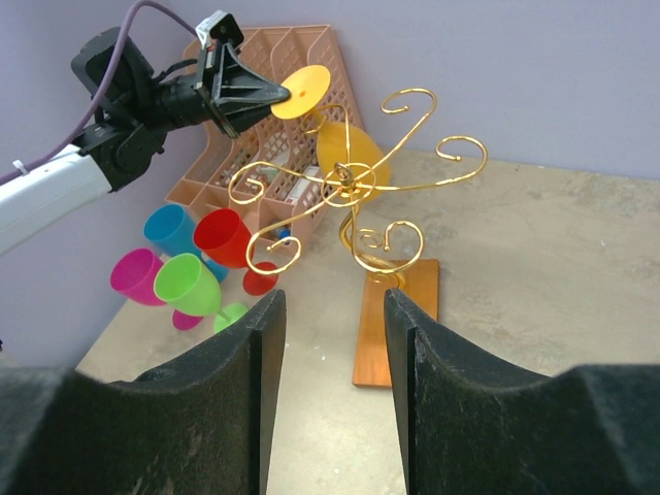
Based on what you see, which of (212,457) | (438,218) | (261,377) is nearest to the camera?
(212,457)

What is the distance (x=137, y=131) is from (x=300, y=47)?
41.0 centimetres

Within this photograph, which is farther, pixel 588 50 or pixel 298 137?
pixel 298 137

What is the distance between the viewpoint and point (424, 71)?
2.274 ft

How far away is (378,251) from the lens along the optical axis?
2.399 ft

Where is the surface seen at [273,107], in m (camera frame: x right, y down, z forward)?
(-0.070, -0.161, 0.447)

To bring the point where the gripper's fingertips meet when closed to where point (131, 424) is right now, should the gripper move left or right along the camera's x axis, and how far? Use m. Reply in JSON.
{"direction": "left", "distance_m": 0.022}

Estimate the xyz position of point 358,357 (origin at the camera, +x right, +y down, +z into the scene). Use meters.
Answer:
(0.032, 0.157, 0.611)

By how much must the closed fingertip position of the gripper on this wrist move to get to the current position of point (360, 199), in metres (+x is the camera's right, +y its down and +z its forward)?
(0.023, -0.065, 0.228)

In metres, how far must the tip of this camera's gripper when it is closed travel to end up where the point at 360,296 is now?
0.546

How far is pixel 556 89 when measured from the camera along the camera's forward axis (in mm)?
608

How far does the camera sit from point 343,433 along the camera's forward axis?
0.576 m

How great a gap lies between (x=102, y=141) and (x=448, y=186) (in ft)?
1.864

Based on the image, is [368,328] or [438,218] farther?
[438,218]

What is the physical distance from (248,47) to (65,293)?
595 mm

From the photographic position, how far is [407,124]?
806mm

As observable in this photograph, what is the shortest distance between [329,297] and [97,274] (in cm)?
50.4

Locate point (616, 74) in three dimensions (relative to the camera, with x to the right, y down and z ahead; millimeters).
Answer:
(386, -247, 553)

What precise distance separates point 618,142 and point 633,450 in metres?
0.755

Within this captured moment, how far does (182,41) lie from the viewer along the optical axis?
871 millimetres

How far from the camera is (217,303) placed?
65.4 centimetres

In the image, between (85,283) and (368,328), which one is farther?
(85,283)

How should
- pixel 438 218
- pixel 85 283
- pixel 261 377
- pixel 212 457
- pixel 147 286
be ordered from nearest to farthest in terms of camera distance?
pixel 212 457 → pixel 261 377 → pixel 147 286 → pixel 438 218 → pixel 85 283

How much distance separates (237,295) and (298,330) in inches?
6.25

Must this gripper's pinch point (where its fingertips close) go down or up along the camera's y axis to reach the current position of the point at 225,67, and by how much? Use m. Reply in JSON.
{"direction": "up", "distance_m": 0.234}

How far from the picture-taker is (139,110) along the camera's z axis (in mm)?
475

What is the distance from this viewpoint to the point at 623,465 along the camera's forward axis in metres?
0.030
